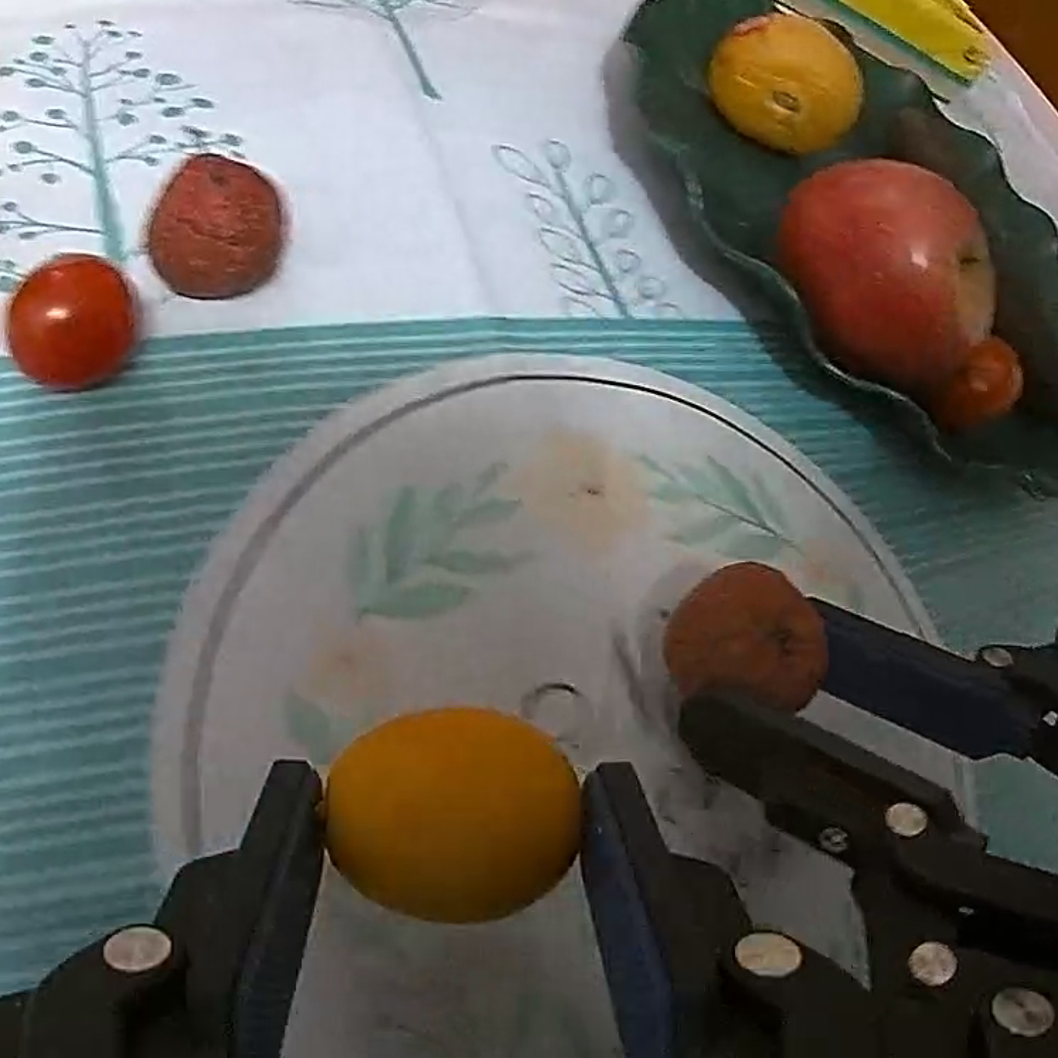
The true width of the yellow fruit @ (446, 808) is 34 millimetres.
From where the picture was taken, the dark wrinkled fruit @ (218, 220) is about 168 millimetres away.
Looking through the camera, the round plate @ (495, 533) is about 186 millimetres away.
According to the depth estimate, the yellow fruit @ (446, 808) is 107 millimetres from the camera.
